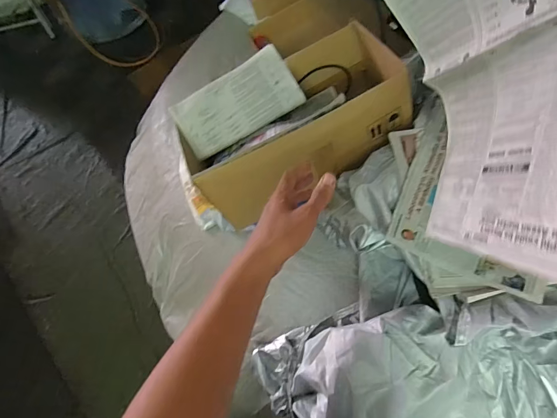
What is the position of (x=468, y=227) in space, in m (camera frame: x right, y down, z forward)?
(0.255, 0.024, 0.490)

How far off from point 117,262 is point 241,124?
115.1 cm

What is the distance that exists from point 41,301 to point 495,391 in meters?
1.621

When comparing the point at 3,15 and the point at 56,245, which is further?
the point at 3,15

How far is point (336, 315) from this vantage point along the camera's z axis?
0.803 meters

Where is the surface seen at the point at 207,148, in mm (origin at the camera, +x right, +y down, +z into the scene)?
(-159, -135, 820)

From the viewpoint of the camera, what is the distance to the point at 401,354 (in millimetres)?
681

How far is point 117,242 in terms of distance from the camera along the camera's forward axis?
66.21 inches

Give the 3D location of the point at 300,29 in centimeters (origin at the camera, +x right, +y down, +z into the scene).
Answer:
(6.6, -54.4, 110.4)

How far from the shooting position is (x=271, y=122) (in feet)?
2.657

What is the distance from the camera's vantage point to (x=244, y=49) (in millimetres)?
1134

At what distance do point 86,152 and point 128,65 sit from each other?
738mm

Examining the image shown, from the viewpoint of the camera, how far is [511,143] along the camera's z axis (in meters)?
0.438

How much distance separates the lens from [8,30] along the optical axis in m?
2.212

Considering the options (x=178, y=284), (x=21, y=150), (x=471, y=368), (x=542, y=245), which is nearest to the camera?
(x=542, y=245)

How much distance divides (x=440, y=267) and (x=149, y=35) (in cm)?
232.5

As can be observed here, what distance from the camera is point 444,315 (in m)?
0.644

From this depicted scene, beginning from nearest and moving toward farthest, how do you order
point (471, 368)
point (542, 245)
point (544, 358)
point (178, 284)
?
1. point (542, 245)
2. point (544, 358)
3. point (471, 368)
4. point (178, 284)

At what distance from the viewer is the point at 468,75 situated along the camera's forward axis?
509mm

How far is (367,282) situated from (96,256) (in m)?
1.334

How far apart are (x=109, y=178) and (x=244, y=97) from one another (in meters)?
1.337

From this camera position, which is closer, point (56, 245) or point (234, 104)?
point (234, 104)

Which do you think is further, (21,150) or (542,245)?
(21,150)
